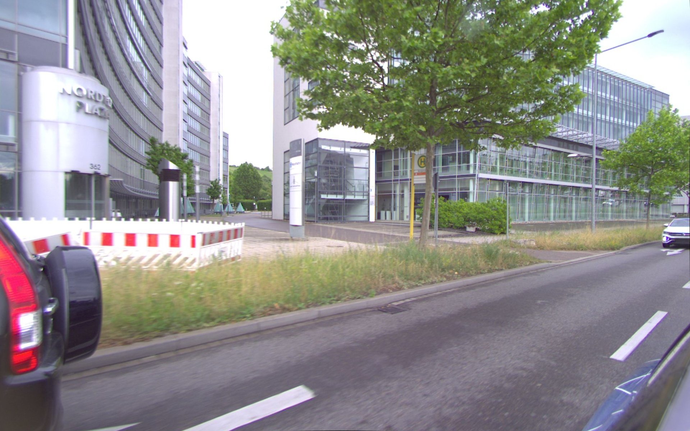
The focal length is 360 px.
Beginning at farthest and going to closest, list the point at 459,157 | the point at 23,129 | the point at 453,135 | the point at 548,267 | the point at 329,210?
the point at 329,210 → the point at 459,157 → the point at 23,129 → the point at 453,135 → the point at 548,267

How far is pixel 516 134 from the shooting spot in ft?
39.2

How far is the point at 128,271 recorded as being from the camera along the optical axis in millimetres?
5481

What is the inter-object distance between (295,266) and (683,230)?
2064 centimetres

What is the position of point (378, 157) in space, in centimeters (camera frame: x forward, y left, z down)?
(4281, -460, -619)

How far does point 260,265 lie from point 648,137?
1290 inches

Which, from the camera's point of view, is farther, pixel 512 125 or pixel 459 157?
pixel 459 157

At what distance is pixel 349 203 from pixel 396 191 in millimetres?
6426

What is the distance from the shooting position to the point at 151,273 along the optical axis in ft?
18.5

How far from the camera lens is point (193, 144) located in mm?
79953

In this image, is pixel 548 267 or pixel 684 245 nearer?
pixel 548 267

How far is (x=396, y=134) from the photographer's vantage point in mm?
8547

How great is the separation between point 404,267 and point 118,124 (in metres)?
38.9

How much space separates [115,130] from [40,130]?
23.8 m

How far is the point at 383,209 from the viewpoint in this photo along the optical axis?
39.7m

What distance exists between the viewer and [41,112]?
14.4m

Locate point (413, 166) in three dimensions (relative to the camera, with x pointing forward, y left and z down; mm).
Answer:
(12760, -2598, -1532)

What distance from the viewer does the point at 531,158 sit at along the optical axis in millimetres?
36803

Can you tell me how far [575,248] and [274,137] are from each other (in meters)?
35.7

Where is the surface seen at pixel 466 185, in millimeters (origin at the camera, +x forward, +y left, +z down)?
(34120, -12027, -2403)

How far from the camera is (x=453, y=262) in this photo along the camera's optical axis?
8928 mm

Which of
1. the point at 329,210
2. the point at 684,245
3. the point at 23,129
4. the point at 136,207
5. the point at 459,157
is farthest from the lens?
the point at 136,207

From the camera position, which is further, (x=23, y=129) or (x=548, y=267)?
(x=23, y=129)
